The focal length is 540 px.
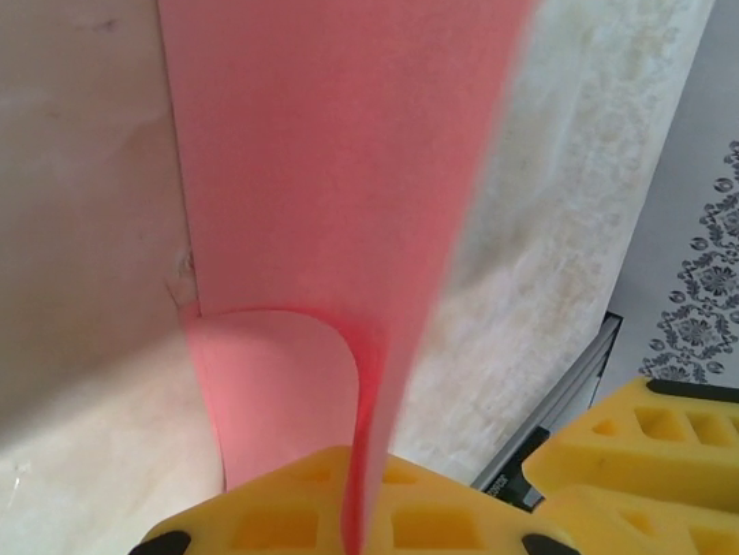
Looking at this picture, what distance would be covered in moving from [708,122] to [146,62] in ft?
1.82

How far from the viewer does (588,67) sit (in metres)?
0.23

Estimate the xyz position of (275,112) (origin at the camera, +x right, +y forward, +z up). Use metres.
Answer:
(-0.017, 0.096, 0.030)

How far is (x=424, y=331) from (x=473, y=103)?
3.16 inches

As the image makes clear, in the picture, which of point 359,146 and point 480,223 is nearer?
point 359,146

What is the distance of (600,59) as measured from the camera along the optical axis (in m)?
0.24

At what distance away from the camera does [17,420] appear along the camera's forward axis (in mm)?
84

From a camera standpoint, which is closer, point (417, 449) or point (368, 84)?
point (368, 84)

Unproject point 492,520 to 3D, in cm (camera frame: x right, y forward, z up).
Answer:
(1.5, 6.7, -3.0)

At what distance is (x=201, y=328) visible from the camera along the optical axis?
108mm

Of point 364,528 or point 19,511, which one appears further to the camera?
point 19,511

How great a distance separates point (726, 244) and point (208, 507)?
588mm

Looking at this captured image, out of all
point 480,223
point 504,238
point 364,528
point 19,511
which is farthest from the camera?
point 504,238

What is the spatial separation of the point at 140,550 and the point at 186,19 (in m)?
0.07

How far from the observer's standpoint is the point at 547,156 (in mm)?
232

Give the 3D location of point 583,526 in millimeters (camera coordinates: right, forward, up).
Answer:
(35, 89, -41)

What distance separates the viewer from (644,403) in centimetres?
11.3

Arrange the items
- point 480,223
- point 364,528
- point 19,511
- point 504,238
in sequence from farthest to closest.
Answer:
point 504,238
point 480,223
point 19,511
point 364,528

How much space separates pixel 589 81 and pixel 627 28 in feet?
0.14

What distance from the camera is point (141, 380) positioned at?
101 millimetres

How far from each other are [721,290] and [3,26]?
0.62m

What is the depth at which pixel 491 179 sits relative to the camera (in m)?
0.20

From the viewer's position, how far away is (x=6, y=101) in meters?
0.07
